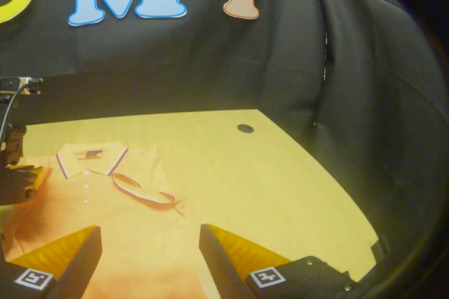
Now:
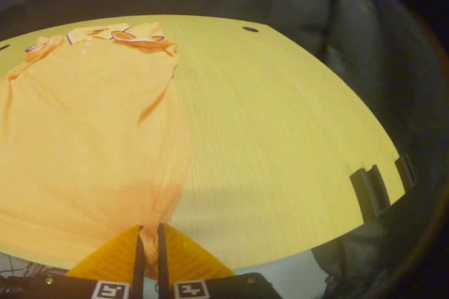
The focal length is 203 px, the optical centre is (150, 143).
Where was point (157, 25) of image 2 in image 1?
[155, 151]
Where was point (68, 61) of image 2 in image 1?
[72, 217]
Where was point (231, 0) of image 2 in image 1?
[224, 89]
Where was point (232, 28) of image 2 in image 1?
[226, 130]
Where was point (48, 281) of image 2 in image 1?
on the gripper
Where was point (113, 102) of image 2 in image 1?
[142, 291]
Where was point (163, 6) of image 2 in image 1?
[154, 103]
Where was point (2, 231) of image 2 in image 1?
out of view
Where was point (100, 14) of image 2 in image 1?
[87, 113]
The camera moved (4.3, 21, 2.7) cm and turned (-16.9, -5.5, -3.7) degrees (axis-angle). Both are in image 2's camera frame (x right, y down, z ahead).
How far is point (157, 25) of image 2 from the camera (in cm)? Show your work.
In image 1: (155, 151)
Lens distortion: too large to triangulate
Depth ≈ 41.3 cm
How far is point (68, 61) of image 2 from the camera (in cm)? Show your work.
In image 1: (72, 217)
Lens distortion: too large to triangulate
Depth ≈ 32.4 cm
